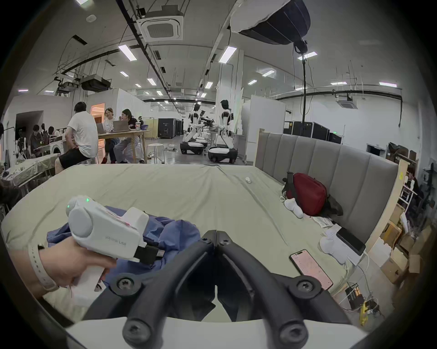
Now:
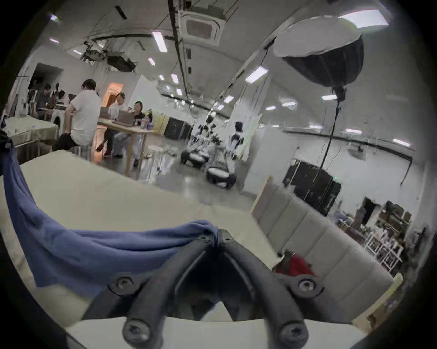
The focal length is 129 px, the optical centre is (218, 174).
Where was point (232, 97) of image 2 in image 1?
[212, 82]
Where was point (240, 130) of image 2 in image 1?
[228, 107]
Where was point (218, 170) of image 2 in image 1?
[218, 149]
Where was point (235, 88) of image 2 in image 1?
[212, 72]
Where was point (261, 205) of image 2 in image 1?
[260, 154]
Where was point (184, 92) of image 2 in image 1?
[165, 92]
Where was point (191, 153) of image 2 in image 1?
[189, 142]
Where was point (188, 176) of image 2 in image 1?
[192, 163]
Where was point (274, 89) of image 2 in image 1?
[249, 63]
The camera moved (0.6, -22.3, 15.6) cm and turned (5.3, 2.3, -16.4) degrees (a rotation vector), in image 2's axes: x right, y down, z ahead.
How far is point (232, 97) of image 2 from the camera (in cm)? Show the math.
In image 1: (212, 82)
Lens distortion: too large to triangulate
Estimated depth ≈ 599.8 cm
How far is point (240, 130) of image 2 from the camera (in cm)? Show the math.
In image 1: (228, 107)
Lens distortion: too large to triangulate
Estimated depth ≈ 284.6 cm
